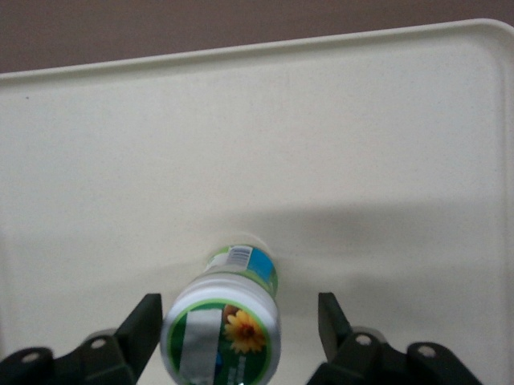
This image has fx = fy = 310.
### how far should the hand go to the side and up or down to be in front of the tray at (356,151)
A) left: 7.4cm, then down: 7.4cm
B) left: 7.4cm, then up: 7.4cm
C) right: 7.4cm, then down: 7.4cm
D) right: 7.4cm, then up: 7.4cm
D)

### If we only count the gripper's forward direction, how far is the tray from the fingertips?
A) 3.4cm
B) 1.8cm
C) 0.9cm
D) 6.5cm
D)

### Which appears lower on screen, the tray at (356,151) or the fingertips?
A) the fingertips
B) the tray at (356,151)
A)

